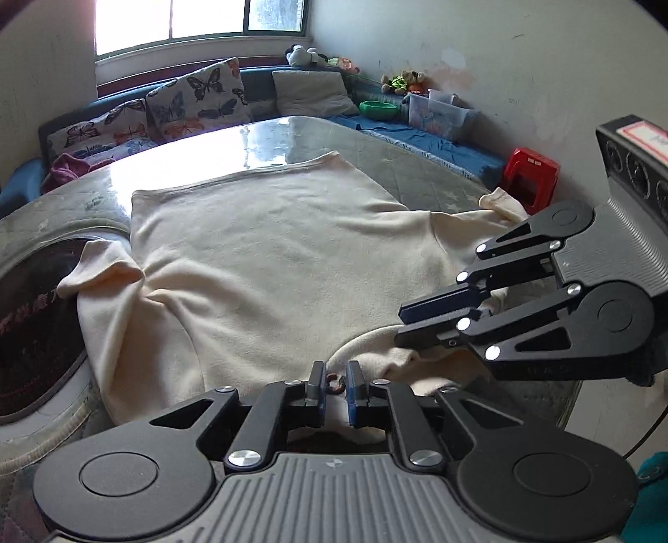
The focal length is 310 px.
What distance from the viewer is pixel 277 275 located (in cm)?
23.6

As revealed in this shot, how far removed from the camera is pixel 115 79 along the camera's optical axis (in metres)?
1.434

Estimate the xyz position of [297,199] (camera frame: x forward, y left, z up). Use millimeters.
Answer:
(327, 42, 103)

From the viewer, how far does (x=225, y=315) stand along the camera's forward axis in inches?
7.88

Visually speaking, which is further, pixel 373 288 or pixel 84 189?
pixel 84 189

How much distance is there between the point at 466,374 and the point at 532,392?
59 mm

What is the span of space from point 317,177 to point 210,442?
35.8 cm

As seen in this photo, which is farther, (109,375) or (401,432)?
(109,375)

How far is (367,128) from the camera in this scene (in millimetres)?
1703

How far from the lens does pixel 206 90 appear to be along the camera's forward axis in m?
1.416

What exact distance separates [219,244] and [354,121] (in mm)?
1871

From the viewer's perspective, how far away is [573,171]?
1384mm

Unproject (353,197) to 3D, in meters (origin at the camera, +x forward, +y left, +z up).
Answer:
(0.341, -0.019, 0.109)

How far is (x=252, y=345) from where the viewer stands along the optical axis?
0.184m

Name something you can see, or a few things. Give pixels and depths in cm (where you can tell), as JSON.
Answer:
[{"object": "red stool", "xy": [530, 176], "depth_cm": 140.0}, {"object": "round glass-topped table", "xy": [259, 138]}, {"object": "storage box", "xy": [439, 115], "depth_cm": 169.8}, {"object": "cream sweatshirt", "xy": [272, 267], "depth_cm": 24.2}]

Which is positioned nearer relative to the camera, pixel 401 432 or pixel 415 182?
pixel 401 432

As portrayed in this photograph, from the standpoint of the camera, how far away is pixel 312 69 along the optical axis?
1902 millimetres

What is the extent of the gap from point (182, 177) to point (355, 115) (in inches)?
76.38
